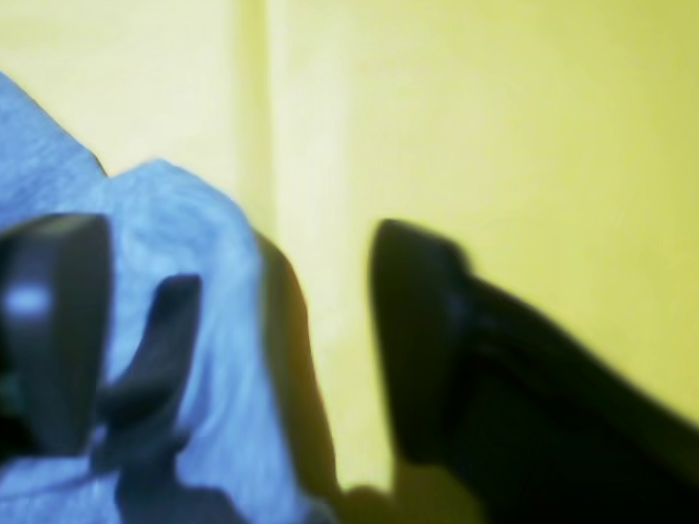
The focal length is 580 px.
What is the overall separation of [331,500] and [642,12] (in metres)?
0.212

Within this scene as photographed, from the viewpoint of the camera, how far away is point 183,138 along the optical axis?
0.662 feet

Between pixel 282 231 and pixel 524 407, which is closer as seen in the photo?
pixel 524 407

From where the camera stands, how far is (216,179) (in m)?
0.198

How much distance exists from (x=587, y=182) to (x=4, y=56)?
21.8 cm

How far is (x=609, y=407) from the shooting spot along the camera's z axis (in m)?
0.069

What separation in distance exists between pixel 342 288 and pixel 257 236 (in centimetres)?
3.3

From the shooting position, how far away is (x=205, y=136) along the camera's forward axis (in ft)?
0.667

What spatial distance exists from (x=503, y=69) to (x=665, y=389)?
0.120 meters

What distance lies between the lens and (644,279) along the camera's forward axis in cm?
20.6

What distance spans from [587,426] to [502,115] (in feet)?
0.556

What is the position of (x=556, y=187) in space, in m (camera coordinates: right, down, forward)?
(0.067, -0.025, 0.213)

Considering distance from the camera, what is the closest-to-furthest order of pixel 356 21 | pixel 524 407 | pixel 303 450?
pixel 524 407 → pixel 303 450 → pixel 356 21

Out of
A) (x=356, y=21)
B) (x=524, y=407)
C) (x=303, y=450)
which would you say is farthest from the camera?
(x=356, y=21)

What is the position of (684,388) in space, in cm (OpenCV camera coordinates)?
(9.8, 3.8, 19.5)

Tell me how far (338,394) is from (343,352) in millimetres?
13

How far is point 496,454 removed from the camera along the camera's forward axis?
0.261ft

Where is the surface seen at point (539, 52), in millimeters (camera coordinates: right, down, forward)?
(67, -77, 232)

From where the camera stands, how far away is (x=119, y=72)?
208 mm

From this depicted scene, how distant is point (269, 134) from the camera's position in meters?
0.206

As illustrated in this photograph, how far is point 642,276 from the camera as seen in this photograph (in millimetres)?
206

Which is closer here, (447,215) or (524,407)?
(524,407)
